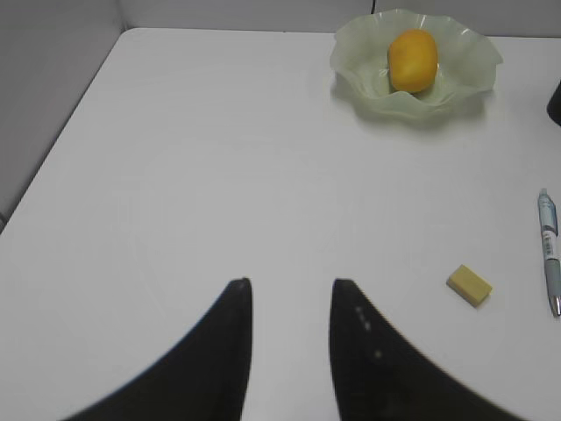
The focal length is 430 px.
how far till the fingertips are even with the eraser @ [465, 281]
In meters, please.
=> 0.23 metres forward.
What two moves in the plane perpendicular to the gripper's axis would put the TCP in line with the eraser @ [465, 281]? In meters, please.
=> The gripper should go 0.16 metres right and 0.13 metres down.
